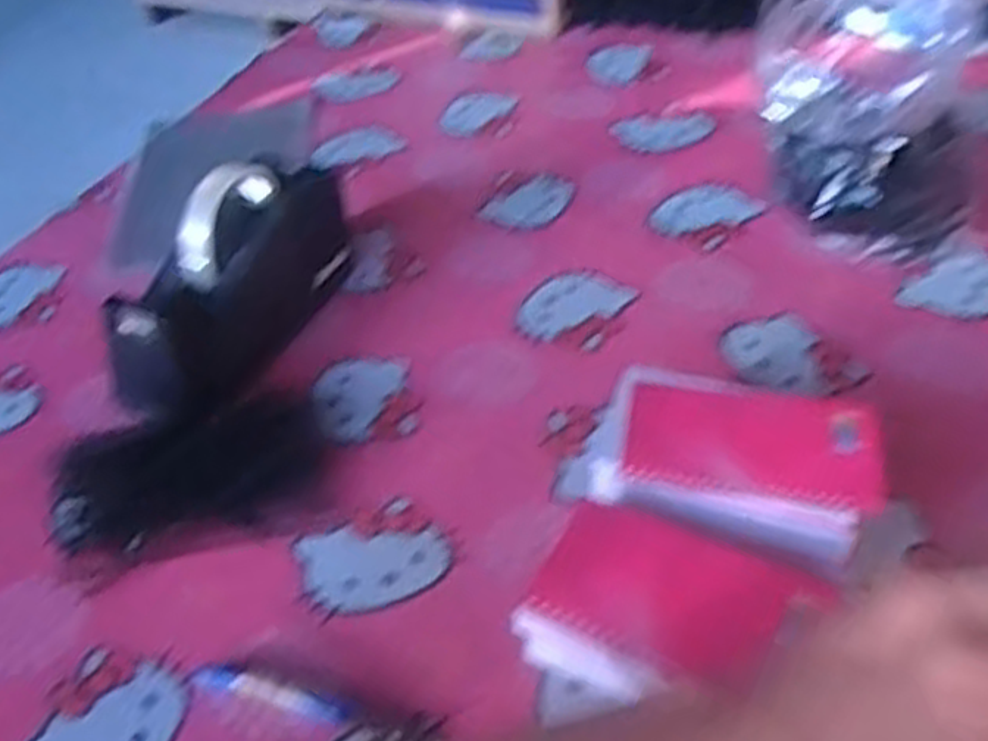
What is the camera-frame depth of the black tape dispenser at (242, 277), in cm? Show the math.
Opposite edges: (330, 168), (136, 414)
True span across the view ≈ 21.2 cm
Apparent span = sqrt((330 - 136)^2 + (414 - 168)^2) = 313 px
Focal length ≈ 1090 px
Distance from the camera = focal length * true span / apparent span = 1090 * 21.2 / 313 = 73.8 cm
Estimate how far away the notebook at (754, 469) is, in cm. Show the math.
Opposite edges: (604, 416), (887, 500)
True span across the view ≈ 15.5 cm
Apparent span = sqrt((887 - 604)^2 + (500 - 416)^2) = 295 px
Distance from the camera = focal length * true span / apparent span = 1090 * 15.5 / 295 = 57.3 cm
